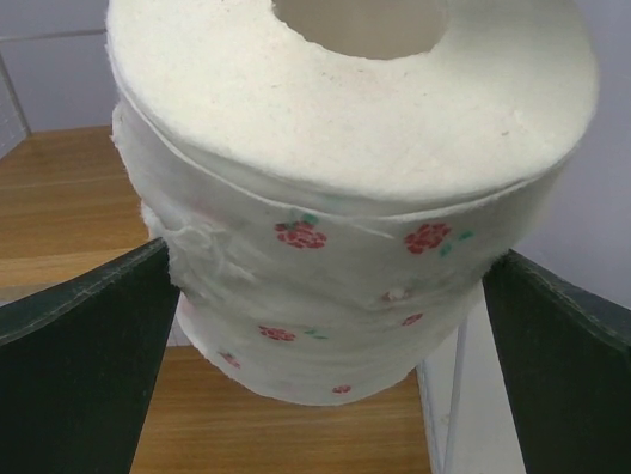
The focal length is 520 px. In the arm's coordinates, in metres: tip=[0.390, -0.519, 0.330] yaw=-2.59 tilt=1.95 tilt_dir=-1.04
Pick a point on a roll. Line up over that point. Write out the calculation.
Roll: pixel (356, 76)
Going straight down, the gripper lands at: (330, 252)
Gap right in the picture: about 0.010 m
Gap up in the picture: about -0.029 m, after correcting for the viewing angle (in raw pixels, the point is above the landing spot)
Picture right, in the arm's axes = (cos(yaw), sin(yaw)) = (cos(-2.59), sin(-2.59)) = (-0.852, -0.524)
Picture up, in the arm's axes = (-sin(yaw), cos(yaw)) = (0.524, -0.852)
Move = gap right * picture right + gap up * picture up = 0.010 * (-0.852, -0.524) + (-0.029) * (0.524, -0.852) = (-0.024, 0.019) m
Goal = tip + move = (0.390, -0.519) + (-0.024, 0.019) = (0.366, -0.500) m
Length of the move = sqrt((-0.024)^2 + 0.019^2) = 0.031 m
Lined up before the move (within 0.02 m)? 0.031 >= 0.02, so no
